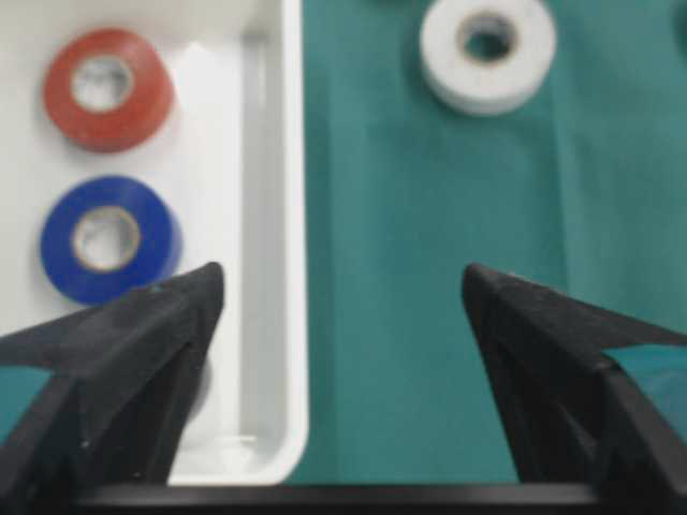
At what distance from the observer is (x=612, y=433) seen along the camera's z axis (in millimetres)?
89

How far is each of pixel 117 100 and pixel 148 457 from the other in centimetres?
31.7

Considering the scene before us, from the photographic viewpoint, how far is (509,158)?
394 mm

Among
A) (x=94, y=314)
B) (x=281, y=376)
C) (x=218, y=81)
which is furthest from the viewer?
(x=218, y=81)

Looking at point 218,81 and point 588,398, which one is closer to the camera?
point 588,398

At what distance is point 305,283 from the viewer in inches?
15.12

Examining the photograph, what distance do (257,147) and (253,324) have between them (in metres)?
0.106

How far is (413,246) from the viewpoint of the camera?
0.385 meters

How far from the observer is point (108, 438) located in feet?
0.412

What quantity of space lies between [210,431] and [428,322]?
5.18 inches

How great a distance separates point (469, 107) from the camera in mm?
395

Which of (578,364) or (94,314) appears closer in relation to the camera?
(578,364)

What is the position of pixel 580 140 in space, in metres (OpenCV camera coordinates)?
(0.142, -0.065, 0.393)

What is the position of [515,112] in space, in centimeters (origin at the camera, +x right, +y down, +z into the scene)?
(10.7, -8.2, 40.0)

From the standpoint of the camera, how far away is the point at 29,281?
0.394m

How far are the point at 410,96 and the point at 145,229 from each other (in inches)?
6.80

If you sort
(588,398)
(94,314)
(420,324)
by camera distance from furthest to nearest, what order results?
(420,324) > (94,314) > (588,398)

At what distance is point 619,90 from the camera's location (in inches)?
15.71

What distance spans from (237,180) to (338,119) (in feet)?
0.230

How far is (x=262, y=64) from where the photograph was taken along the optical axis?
420 mm

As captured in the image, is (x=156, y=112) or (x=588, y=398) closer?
(x=588, y=398)

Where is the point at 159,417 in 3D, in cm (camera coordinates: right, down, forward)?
(-3.4, 3.2, 13.3)
